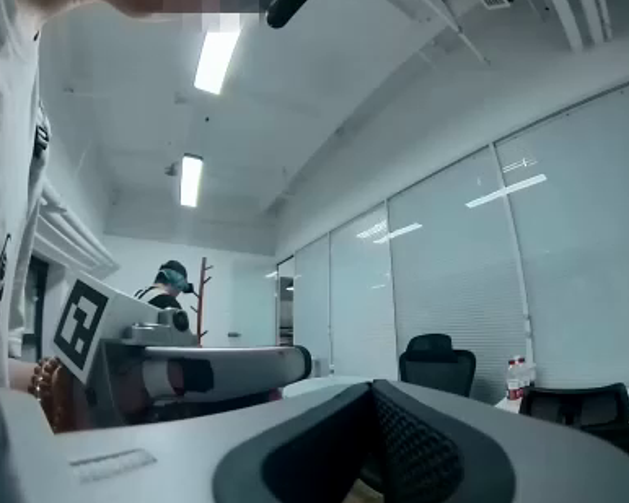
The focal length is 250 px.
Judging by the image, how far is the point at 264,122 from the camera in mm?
2537

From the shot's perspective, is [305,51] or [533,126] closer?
[533,126]

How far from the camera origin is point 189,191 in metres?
2.885

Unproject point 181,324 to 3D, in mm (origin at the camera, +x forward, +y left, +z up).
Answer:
(203, 115, -60)

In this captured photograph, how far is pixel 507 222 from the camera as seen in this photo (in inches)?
44.79

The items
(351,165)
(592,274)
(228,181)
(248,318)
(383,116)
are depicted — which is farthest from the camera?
(248,318)

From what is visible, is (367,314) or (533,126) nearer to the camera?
(533,126)

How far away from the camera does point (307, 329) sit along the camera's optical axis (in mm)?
3261

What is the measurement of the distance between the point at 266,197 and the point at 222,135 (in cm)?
147.4

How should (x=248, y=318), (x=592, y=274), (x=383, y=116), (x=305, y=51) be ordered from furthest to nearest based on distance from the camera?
(x=248, y=318) > (x=383, y=116) > (x=305, y=51) > (x=592, y=274)

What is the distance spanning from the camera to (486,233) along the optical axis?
1.253m

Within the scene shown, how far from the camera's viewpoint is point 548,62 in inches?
34.17

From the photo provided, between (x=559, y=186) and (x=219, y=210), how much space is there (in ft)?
14.897

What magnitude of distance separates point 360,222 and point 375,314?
0.949 m

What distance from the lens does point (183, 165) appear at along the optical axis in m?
2.395

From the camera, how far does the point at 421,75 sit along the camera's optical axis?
1868 millimetres

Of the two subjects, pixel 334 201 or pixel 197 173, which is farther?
pixel 334 201

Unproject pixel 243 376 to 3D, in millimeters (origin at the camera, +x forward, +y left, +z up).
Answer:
(130, 42, -69)

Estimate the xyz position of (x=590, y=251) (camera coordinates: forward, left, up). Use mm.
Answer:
(702, -1279, 24)

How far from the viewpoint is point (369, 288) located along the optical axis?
2207 millimetres

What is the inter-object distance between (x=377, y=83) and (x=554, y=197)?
174.5cm

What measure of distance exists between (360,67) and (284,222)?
9.769 feet

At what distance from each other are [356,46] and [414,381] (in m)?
2.422
